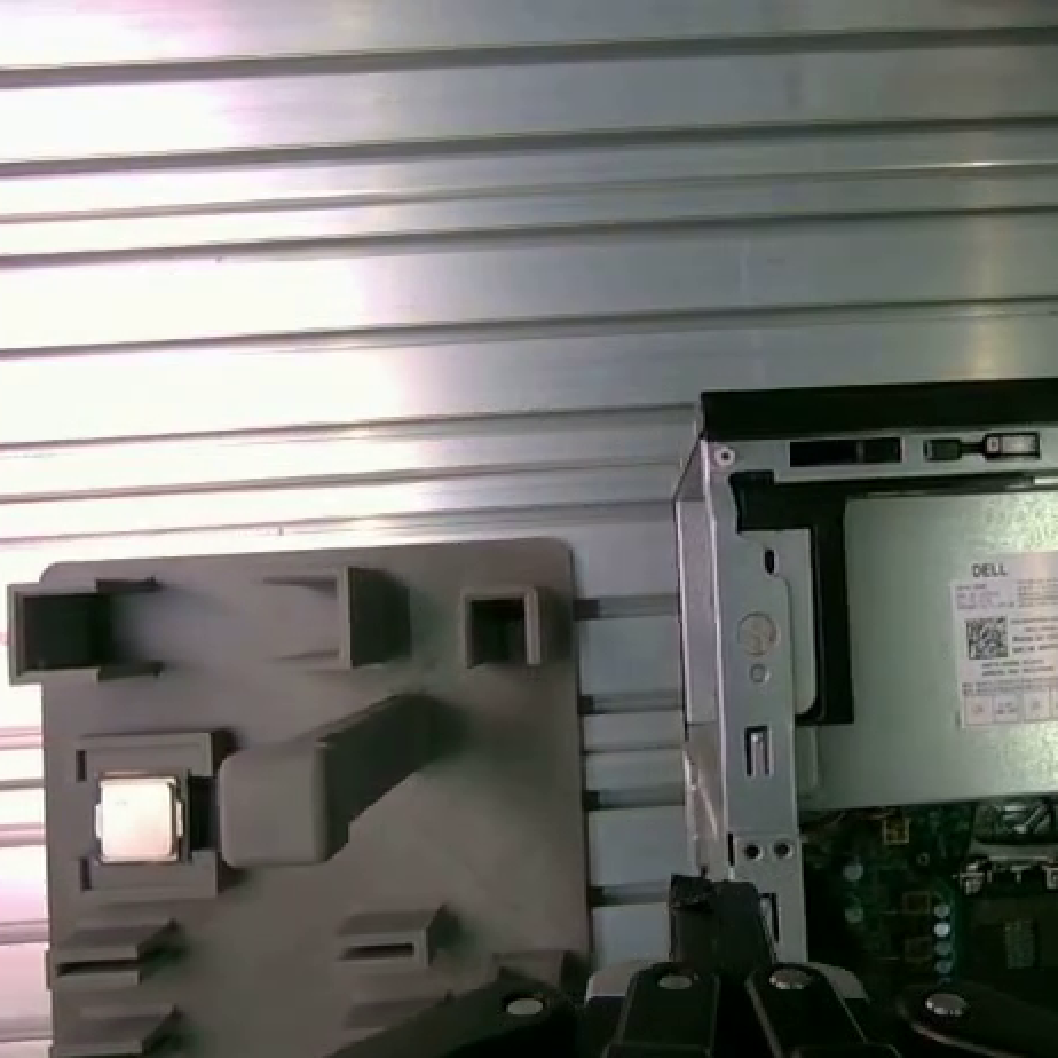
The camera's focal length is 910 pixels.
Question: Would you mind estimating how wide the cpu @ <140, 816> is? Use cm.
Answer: 3.4 cm

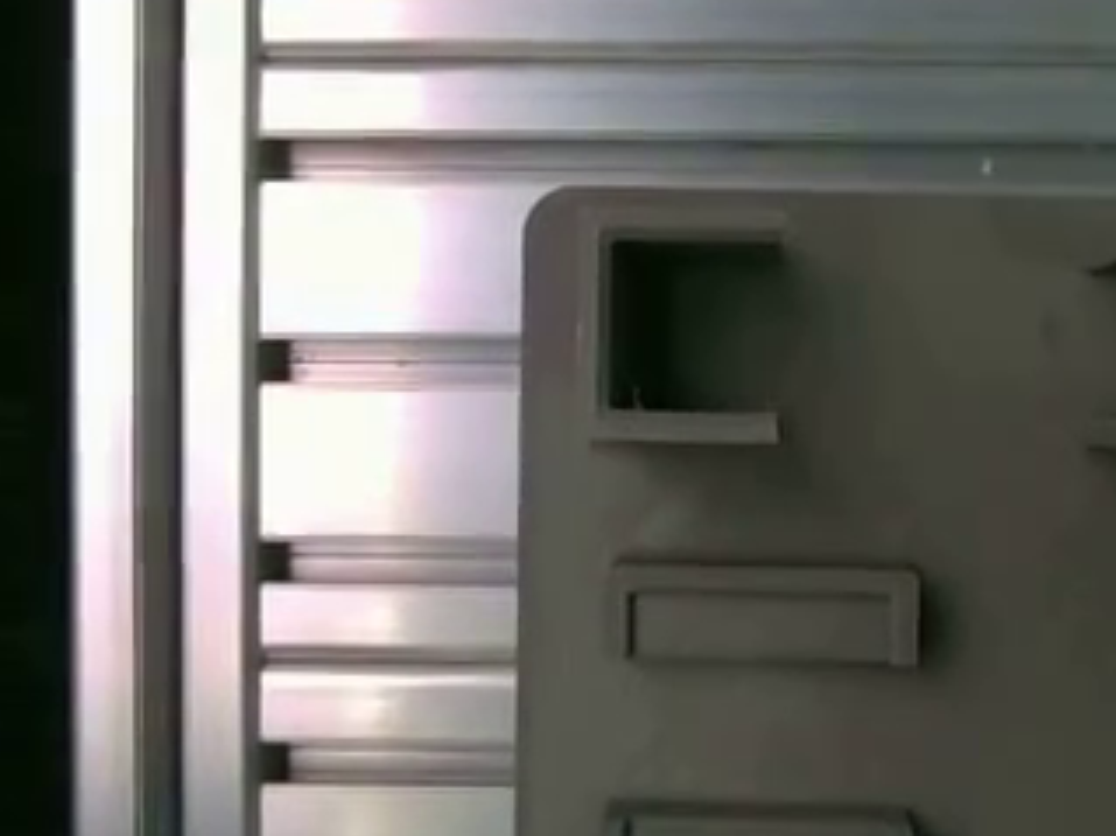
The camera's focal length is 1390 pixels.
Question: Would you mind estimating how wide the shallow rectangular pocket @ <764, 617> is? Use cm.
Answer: 1.8 cm

